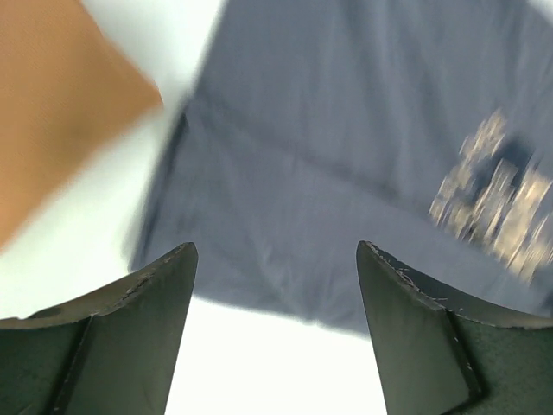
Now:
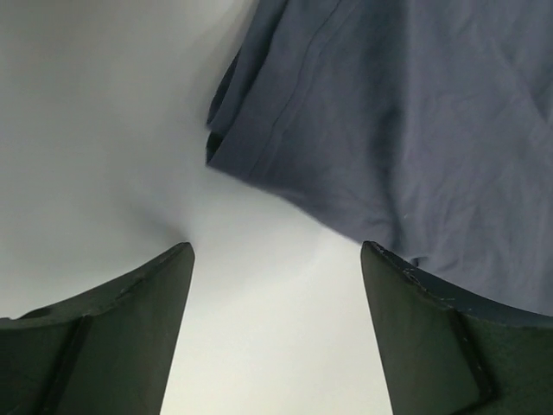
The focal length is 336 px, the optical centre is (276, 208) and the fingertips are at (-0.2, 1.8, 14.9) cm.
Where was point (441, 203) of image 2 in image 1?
[322, 277]
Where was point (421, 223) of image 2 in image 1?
[302, 293]
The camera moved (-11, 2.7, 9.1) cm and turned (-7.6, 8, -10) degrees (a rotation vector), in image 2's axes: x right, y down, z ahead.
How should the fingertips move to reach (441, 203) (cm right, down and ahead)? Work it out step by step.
Same point in image 1: (322, 277)
Lens distortion: small
Corrected for the turn = (322, 277) rotated by (7.6, -8, 10) degrees = (266, 234)
Parallax in x = 266 − 441 = -175 px
Pixels from centre = 266 − 276 = -10 px
Depth = (focal length × move right − pixels from centre × move ahead) / parallax = (336 × (-11) − (-10) × 9.1) / (-175) = (-3696 − (-91)) / (-175) = -3605 / (-175) = 20.6 cm
Right of the camera ≈ 10.3 cm
Down from the camera ≈ -0.3 cm
From the fingertips = (right, down, depth) − fingertips = (10.3, -0.3, 20.6) − (-0.2, 1.8, 14.9) = (10.5, -2.1, 5.7) cm
Would closing now pinch that exact spot? no
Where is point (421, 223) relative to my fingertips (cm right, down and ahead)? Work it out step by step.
Same point in image 1: (302, 293)
Lens distortion: small
Corrected for the turn = (302, 293) rotated by (7.6, -8, 10) degrees = (244, 246)
Parallax in x = 244 − 421 = -177 px
Pixels from centre = 244 − 276 = -32 px
Depth = (focal length × move right − pixels from centre × move ahead) / parallax = (336 × (-11) − (-32) × 9.1) / (-177) = (-3696 − (-291.2)) / (-177) = -3404.8 / (-177) = 19.2 cm
Right of the camera = (x − centre x) × depth / focal length = (421 − 276) × 19.2 / 336 = 8.3 cm
Down from the camera = (y − centre y) × depth / focal length = (223 − 208) × 19.2 / 336 = 0.9 cm
From the fingertips = (right, down, depth) − fingertips = (8.3, 0.9, 19.2) − (-0.2, 1.8, 14.9) = (8.5, -0.9, 4.3) cm
Would closing now pinch that exact spot? no
